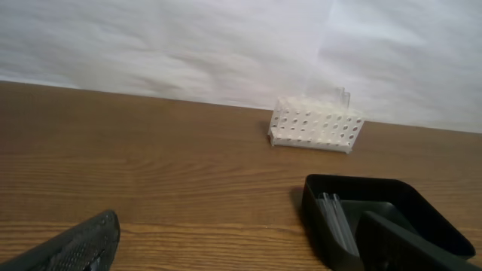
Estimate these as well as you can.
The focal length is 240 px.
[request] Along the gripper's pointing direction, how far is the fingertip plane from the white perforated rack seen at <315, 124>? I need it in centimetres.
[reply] 38.9 cm
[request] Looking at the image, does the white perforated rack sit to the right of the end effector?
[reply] yes
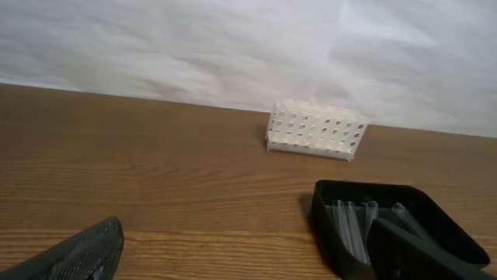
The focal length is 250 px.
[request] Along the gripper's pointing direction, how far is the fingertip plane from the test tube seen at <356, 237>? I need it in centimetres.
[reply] 17.8 cm
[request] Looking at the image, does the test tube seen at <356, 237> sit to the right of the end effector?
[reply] yes
